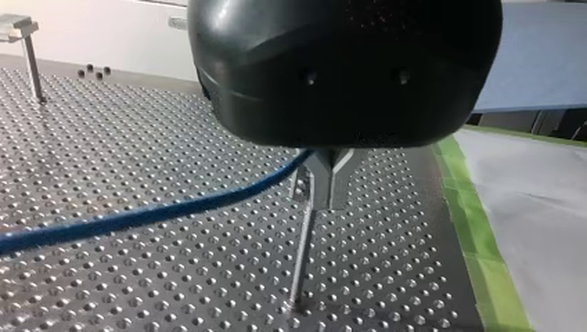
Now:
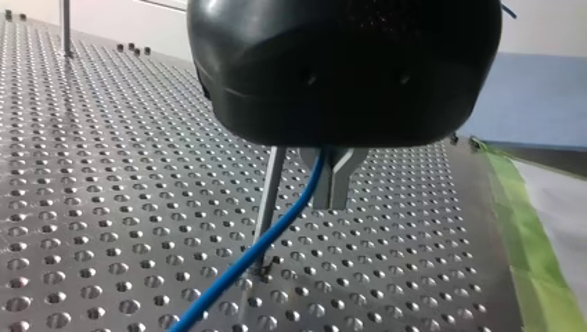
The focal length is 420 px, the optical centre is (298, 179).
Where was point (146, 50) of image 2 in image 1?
[105, 70]
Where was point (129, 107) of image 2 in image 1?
[130, 157]
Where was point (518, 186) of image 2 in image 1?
[460, 163]
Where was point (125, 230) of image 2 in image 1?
[195, 298]
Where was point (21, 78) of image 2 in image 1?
[20, 146]
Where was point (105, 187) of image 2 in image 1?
[160, 259]
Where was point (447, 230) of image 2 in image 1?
[415, 228]
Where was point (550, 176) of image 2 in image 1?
[482, 141]
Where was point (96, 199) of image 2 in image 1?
[159, 273]
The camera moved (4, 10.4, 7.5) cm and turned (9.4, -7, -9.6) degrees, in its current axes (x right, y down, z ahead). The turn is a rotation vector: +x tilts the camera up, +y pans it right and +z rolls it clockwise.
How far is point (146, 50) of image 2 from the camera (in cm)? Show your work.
Same point in image 1: (105, 70)
Lens distortion: small
With the camera's turn undone = (105, 70) rotated by (-9.4, 7, 9.6) degrees = (183, 120)
Parallax in y = 120 − 50 = 70 px
Pixels from centre = 120 − 179 = -59 px
Depth = (focal length × move down − pixels from centre × move ahead) / parallax = (420 × 10.4 − (-59) × 7.5) / 70 = (4368 − (-442.5)) / 70 = 4810.5 / 70 = 68.7 cm
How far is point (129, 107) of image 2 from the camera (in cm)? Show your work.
Same point in image 1: (130, 157)
Lens distortion: small
With the camera's turn undone = (130, 157) rotated by (-9.4, 7, 9.6) degrees = (187, 203)
Parallax in y = 203 − 107 = 96 px
Pixels from centre = 203 − 179 = 24 px
Depth = (focal length × move down − pixels from centre × move ahead) / parallax = (420 × 10.4 − 24 × 7.5) / 96 = (4368 − 180) / 96 = 4188 / 96 = 43.6 cm
